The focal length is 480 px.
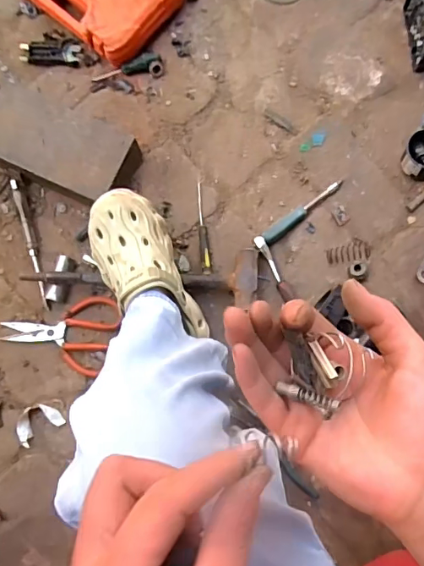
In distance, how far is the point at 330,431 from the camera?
252mm

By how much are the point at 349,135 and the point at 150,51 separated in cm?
35.6

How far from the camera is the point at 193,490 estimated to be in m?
0.186

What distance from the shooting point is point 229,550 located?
0.189 meters

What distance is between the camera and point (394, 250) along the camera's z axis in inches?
30.43

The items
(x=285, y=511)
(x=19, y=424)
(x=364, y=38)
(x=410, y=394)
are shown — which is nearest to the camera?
(x=410, y=394)

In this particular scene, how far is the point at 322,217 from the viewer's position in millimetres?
787

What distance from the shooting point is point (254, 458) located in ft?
0.644

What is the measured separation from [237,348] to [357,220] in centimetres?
60.8

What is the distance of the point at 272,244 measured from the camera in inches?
30.80

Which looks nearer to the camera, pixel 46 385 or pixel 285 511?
pixel 285 511

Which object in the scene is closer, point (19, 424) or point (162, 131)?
point (19, 424)

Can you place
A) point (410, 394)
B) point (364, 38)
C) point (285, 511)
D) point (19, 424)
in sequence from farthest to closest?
1. point (364, 38)
2. point (19, 424)
3. point (285, 511)
4. point (410, 394)

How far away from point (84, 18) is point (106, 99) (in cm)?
11.2

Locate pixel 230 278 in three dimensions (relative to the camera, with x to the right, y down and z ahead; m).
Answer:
(0.032, -0.003, 0.766)

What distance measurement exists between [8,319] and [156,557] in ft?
2.322

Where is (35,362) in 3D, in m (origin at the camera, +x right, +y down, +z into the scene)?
(-0.274, 0.130, 0.791)

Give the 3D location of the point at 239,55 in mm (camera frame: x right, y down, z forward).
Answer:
(52, -371, 864)

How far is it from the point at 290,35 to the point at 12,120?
1.519ft

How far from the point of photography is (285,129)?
834 mm

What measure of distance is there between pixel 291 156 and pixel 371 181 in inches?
5.40

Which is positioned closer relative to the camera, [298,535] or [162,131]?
[298,535]

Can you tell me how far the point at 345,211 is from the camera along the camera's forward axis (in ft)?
2.582
